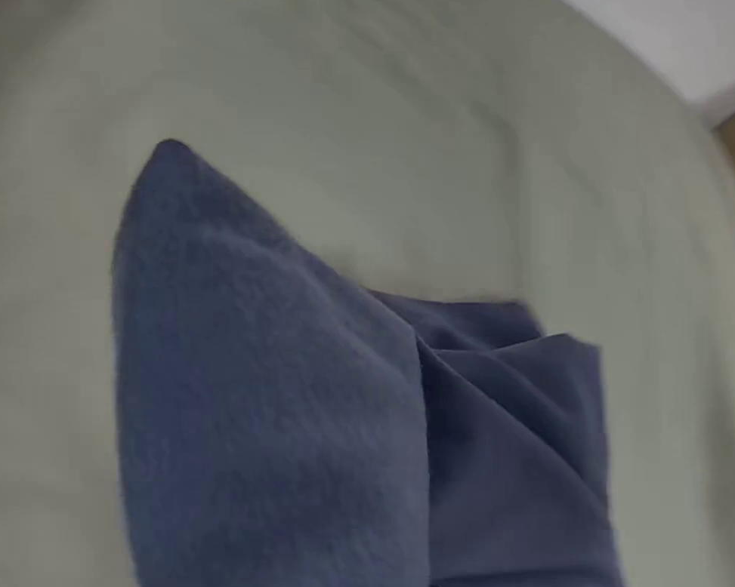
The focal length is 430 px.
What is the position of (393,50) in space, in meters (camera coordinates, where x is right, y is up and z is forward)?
(0.025, 0.201, 0.323)

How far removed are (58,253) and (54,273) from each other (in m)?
0.011

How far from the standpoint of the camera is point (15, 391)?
125 millimetres

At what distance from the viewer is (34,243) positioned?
15.3 cm

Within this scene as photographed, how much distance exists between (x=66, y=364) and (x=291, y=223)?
11.9 cm

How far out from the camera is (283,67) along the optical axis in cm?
26.3

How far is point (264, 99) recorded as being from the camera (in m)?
0.241

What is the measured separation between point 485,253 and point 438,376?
10.2cm

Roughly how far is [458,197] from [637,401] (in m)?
0.178

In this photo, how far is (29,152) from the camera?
0.172 m

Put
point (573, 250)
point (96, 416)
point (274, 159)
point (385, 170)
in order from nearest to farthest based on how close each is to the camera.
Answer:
1. point (96, 416)
2. point (274, 159)
3. point (385, 170)
4. point (573, 250)

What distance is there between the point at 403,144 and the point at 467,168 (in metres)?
0.046

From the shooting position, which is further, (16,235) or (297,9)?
(297,9)

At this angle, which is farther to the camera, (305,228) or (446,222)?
(446,222)

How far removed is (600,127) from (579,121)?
46 mm

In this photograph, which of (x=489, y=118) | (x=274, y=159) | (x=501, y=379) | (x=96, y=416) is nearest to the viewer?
(x=96, y=416)

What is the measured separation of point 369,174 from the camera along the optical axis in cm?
23.9

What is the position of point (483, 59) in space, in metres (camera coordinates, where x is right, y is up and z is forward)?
(0.116, 0.235, 0.383)

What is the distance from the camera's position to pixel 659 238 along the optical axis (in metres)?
0.372

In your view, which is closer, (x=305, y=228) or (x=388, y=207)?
(x=305, y=228)

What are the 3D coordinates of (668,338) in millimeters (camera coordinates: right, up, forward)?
(248, -23, 301)

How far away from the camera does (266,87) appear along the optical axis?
0.809ft

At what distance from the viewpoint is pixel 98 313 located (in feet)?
0.495
